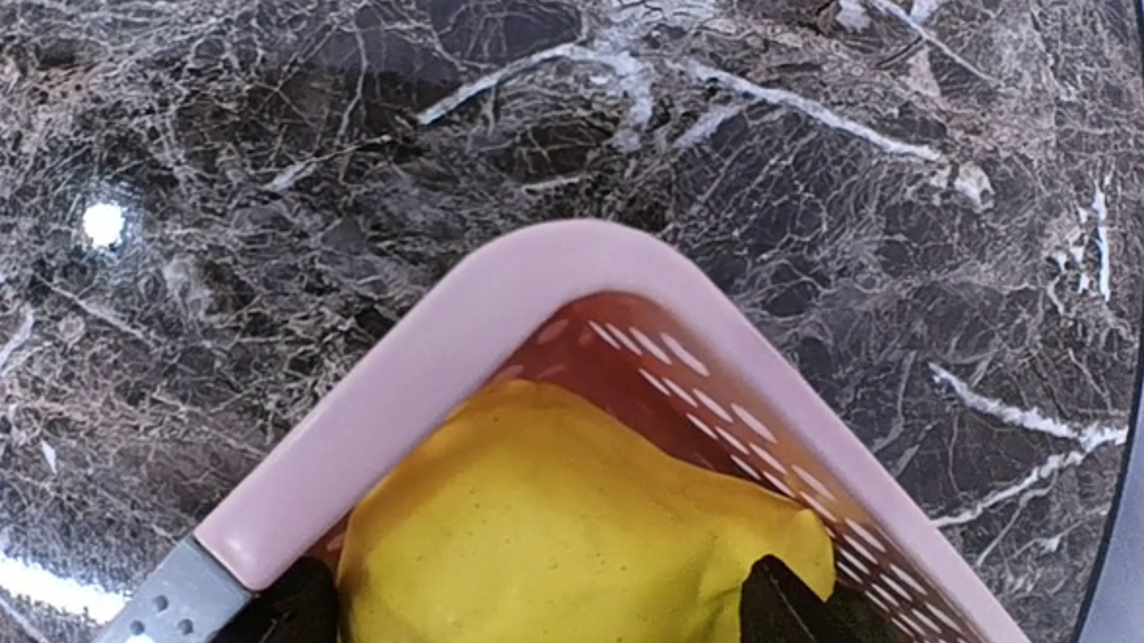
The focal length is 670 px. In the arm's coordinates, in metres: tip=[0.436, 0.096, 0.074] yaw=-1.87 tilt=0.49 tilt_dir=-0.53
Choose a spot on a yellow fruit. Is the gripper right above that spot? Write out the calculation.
Yellow fruit: pixel (544, 572)
Going straight down, the gripper lands at: (540, 595)
Offset right in the image: about 0.000 m
Offset up in the image: about 0.008 m
Image right, in the arm's axes = (cos(yaw), sin(yaw)) = (cos(-1.87), sin(-1.87)) = (-0.295, -0.956)
Image up, in the arm's axes = (-sin(yaw), cos(yaw)) = (0.956, -0.295)
Move = offset right * image right + offset up * image up = 0.000 * (-0.295, -0.956) + 0.008 * (0.956, -0.295) = (0.008, -0.002) m
Goal = tip + move = (0.436, 0.096) + (0.008, -0.002) = (0.444, 0.094) m
Length of the move = sqrt(0.008^2 + (-0.002)^2) = 0.008 m
Lined up (within 0.02 m)? 0.008 < 0.02, so yes
